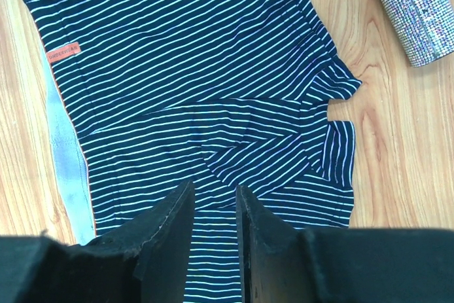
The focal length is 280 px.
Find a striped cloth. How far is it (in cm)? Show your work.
Position in the image: (200, 82)
Edges: (84, 156), (352, 156)
Span in the image = 352 - 84 = 268 px
Real span ≈ 24.6 cm
Distance = focal length × real span / span in the image = 280 × 24.6 / 268 = 25.7 cm
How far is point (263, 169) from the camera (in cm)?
25.7
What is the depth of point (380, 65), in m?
0.256
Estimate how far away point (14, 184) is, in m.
0.257
